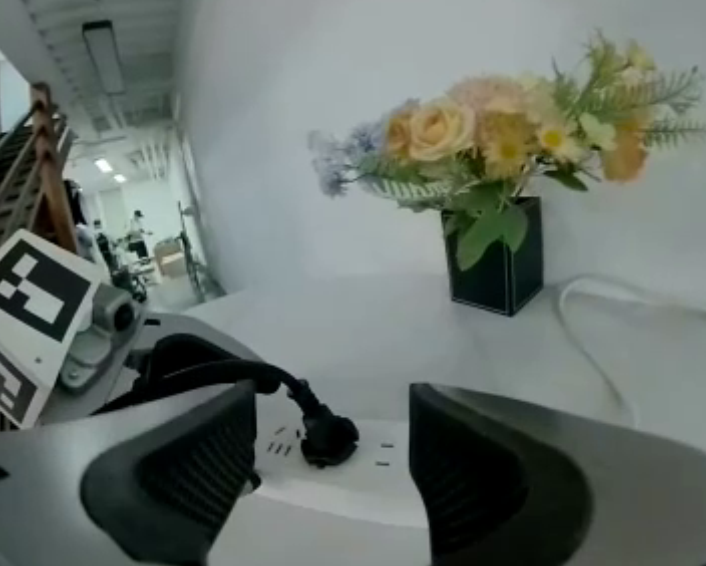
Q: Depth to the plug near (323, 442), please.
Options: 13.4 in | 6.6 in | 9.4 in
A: 6.6 in
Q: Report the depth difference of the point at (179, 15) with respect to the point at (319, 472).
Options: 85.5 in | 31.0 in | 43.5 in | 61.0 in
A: 61.0 in
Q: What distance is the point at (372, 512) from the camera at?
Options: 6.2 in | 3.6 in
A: 6.2 in
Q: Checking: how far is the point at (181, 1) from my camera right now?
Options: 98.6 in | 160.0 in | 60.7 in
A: 60.7 in
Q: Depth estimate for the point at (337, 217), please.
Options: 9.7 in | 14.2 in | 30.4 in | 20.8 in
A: 30.4 in
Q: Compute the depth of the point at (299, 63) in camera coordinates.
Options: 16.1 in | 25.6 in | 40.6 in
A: 25.6 in
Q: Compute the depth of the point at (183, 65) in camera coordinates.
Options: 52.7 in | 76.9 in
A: 76.9 in
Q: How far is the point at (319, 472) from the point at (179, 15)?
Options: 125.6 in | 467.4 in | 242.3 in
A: 125.6 in
